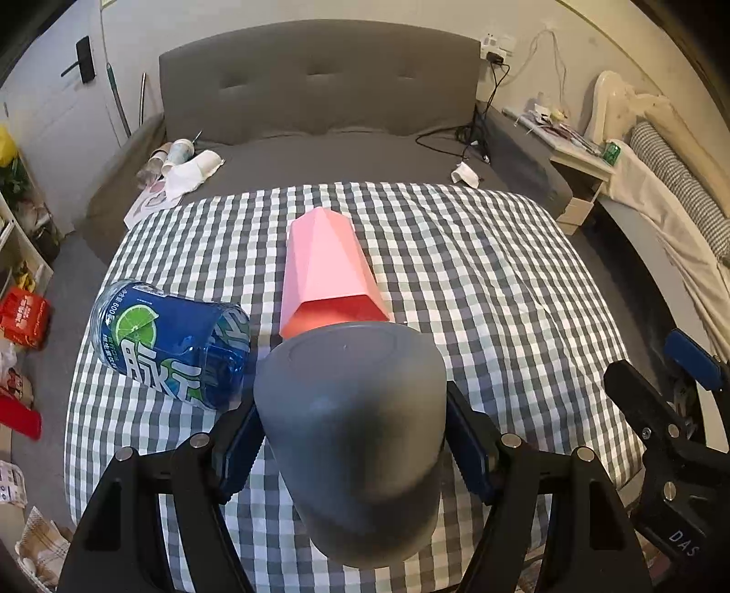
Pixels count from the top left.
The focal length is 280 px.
[INFO] the spot at column 249, row 365 z-depth (cm): 19
[INFO] camera depth of the spot at column 374, row 191 (cm): 30
[INFO] nearest to cam (the spot at column 513, row 398|the spot at column 356, row 485): spot at column 356, row 485
